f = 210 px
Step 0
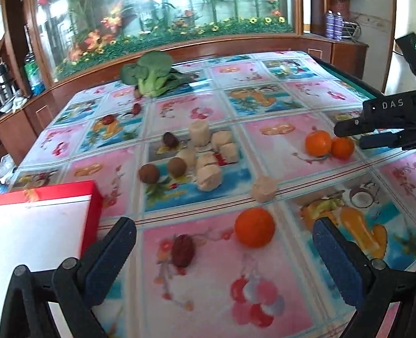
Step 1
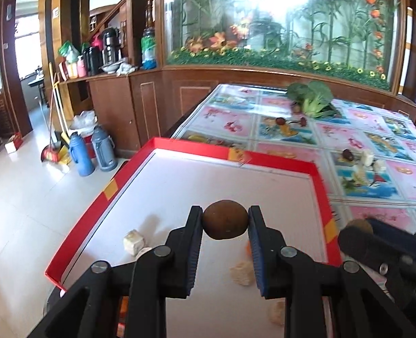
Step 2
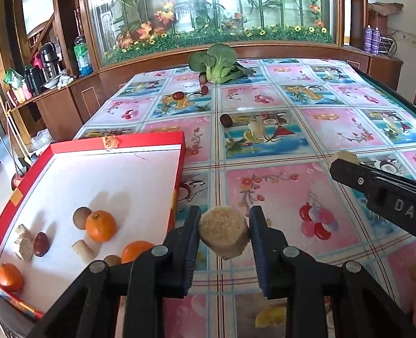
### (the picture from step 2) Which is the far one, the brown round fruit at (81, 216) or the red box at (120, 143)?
The red box.

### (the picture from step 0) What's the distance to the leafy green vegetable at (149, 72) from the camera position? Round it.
Approx. 41 cm.

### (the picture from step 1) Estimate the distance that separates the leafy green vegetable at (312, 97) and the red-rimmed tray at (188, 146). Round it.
Approx. 37 cm.

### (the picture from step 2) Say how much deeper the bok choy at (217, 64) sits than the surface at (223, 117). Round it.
Approx. 14 cm.

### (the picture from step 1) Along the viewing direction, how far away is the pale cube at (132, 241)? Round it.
Approx. 18 cm.

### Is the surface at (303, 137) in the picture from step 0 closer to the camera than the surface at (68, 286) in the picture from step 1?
No.

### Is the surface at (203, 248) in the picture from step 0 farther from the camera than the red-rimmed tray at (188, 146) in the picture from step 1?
No.

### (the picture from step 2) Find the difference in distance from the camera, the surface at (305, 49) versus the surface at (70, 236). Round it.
Approx. 96 cm.

